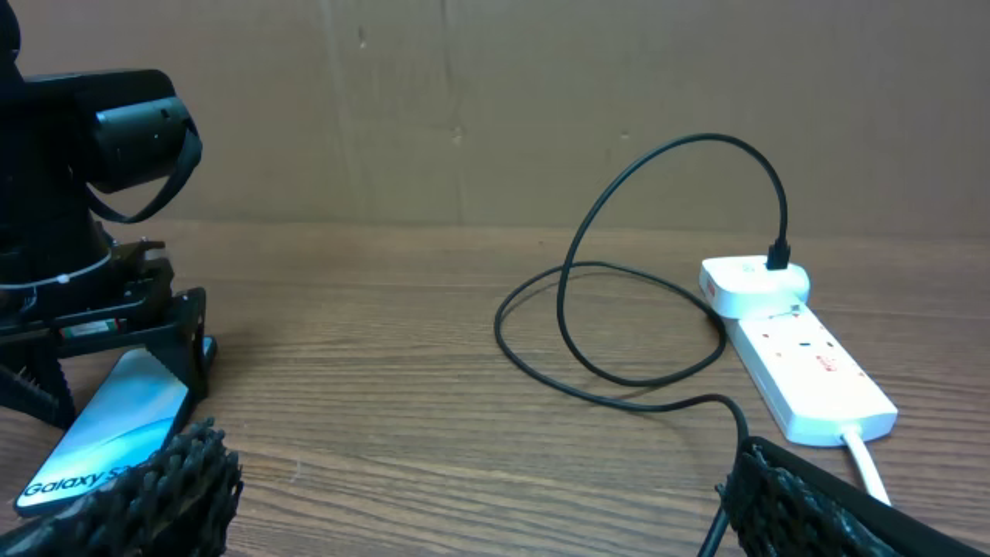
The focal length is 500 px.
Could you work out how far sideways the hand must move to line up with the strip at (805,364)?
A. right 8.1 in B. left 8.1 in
A
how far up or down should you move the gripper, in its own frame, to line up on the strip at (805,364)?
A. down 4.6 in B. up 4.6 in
A
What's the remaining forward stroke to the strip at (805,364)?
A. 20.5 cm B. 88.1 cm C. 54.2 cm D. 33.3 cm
A
